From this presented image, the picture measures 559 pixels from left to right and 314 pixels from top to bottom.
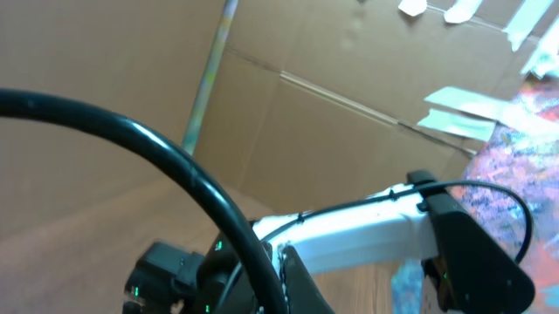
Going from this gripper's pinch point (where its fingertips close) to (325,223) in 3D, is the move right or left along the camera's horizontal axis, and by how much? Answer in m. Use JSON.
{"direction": "right", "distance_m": 0.049}

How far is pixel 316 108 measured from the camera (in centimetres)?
87.4

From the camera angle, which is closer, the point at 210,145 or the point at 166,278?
the point at 166,278

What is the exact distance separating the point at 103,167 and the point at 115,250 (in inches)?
8.37

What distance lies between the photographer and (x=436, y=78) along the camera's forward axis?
758 mm

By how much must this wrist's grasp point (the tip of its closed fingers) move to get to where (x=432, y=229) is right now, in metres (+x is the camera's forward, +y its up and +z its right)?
(0.167, -0.033, 0.143)

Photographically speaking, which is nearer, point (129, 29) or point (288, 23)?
point (129, 29)

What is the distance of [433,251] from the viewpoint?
269 millimetres

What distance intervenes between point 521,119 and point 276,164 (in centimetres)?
68.9

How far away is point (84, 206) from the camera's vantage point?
69.0cm

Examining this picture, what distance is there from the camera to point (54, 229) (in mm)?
599

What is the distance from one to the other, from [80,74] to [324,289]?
733mm

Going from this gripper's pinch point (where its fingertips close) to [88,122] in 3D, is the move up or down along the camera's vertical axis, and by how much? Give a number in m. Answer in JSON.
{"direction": "up", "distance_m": 0.041}

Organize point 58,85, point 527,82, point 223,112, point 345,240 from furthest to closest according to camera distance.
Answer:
point 223,112, point 527,82, point 58,85, point 345,240

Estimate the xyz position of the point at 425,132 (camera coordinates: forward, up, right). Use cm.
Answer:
(79.8, 7.2, 41.1)

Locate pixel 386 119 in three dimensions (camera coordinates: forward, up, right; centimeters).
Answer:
(82.1, 11.0, 30.8)

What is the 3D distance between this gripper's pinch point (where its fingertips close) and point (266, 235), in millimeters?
212

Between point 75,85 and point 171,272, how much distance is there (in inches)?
17.01

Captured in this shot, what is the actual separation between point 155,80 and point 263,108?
1.111 ft

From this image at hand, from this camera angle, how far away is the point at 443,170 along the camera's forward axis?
0.808 metres

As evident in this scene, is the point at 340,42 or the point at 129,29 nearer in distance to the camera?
the point at 129,29

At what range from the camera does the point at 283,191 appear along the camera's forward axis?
980 millimetres

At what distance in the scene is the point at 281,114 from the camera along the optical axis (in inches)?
35.96

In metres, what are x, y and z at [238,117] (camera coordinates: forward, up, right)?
(0.964, 0.137, -0.143)

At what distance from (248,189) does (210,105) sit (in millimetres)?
327

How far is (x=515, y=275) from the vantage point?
0.244 metres

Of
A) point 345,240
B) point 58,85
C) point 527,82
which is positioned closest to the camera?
point 345,240
